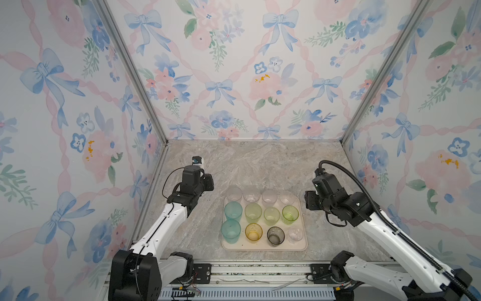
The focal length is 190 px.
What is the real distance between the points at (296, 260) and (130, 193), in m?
0.83
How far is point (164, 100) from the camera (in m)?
1.06
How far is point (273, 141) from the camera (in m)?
1.26
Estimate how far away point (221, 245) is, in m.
0.82
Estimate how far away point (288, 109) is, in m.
1.11
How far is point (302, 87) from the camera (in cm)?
101.9
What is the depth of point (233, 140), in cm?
129.2
